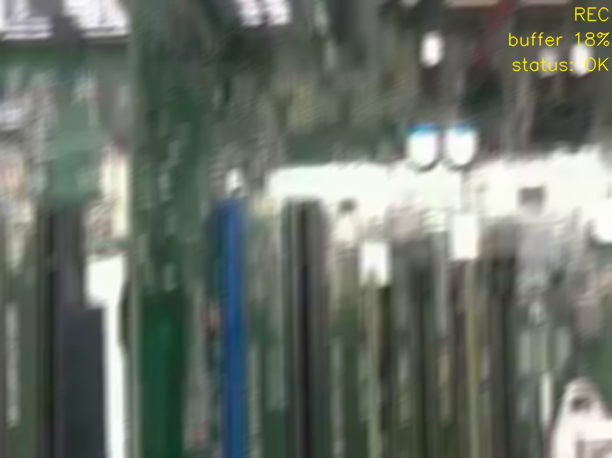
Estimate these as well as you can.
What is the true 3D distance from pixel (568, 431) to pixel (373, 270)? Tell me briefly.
About 0.063 m.
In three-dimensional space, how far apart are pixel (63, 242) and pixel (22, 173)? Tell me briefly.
Roughly 0.023 m in a straight line.
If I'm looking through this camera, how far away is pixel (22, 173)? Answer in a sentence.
Its depth is about 0.252 m.
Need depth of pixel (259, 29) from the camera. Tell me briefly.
0.241 m.
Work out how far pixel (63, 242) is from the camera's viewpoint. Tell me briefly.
Somewhere near 0.242 m.
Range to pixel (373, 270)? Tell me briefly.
0.215 m from the camera.
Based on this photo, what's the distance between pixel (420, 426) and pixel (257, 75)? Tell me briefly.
roughly 0.099 m
